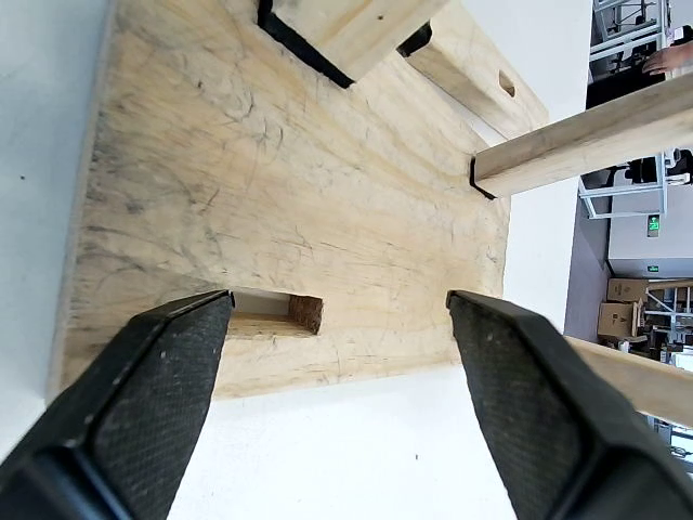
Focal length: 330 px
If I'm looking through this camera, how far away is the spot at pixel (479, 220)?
0.195 m
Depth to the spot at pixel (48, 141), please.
0.079 m
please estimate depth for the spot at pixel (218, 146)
0.095 m
